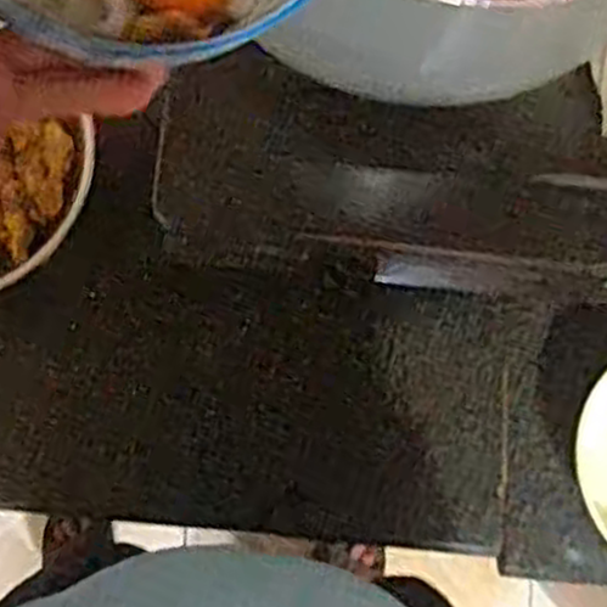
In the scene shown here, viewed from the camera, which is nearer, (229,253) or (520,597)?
(229,253)

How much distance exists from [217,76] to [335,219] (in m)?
0.143

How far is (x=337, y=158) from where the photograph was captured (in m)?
0.700

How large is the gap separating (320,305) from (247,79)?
0.185 m

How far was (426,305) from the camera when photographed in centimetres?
72.7

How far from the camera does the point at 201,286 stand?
722 mm

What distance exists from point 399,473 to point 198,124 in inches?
12.24

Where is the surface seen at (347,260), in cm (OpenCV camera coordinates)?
(3.3, -3.4, 72.7)

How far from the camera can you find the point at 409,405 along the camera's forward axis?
0.739 metres

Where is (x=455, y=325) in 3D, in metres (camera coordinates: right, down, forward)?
(0.114, 0.016, 0.725)

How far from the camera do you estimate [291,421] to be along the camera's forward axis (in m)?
0.748

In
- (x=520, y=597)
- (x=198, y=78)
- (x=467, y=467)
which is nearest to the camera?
(x=198, y=78)

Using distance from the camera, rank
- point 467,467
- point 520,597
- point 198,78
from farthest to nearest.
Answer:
point 520,597 > point 467,467 > point 198,78

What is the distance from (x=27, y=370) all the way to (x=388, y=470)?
290 millimetres

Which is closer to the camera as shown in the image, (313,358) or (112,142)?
(112,142)

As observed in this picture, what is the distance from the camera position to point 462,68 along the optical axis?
61.2cm

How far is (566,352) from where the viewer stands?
720 mm

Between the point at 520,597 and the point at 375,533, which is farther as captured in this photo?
the point at 520,597

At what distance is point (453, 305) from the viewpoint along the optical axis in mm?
722

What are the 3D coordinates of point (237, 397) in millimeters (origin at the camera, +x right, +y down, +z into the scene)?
(-53, 74, 744)

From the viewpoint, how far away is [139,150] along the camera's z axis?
674mm

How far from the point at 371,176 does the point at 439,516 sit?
0.264 meters

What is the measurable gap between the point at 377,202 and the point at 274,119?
0.330 ft
